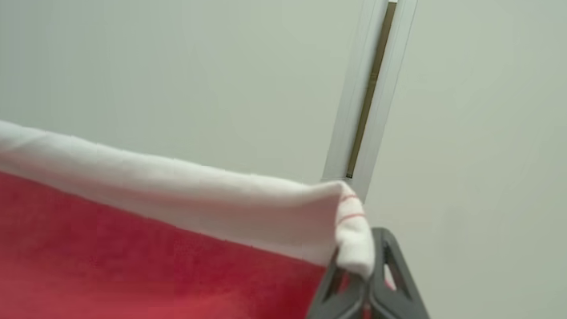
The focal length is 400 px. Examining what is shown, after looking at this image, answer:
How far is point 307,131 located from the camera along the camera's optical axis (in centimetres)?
68.1

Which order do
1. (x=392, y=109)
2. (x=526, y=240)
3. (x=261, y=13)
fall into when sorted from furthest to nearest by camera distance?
1. (x=261, y=13)
2. (x=392, y=109)
3. (x=526, y=240)

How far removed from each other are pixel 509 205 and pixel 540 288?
0.130 m

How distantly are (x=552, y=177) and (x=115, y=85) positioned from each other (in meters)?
0.786

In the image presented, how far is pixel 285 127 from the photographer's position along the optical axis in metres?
0.698

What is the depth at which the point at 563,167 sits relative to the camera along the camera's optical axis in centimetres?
51.4

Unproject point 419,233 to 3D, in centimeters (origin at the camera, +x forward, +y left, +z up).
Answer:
(58.5, -21.1, -11.4)

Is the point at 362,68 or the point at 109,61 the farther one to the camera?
the point at 109,61

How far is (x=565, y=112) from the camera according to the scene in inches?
20.50

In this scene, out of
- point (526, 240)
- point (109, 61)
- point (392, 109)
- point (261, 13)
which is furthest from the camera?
point (109, 61)

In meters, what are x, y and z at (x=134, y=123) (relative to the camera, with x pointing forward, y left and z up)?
(0.814, 0.275, 0.064)

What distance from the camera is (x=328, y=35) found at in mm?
681

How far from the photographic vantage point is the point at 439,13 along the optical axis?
607mm

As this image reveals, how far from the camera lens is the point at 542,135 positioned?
1.738ft

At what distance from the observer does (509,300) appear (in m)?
0.522

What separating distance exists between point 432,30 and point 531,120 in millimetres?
204

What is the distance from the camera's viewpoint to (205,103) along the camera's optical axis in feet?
2.494

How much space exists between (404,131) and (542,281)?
0.308 metres

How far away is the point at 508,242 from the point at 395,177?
0.646 feet

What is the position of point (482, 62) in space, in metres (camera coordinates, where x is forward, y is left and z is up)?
(0.574, -0.299, 0.148)

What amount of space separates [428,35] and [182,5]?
1.475 ft

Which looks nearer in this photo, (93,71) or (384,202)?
(384,202)
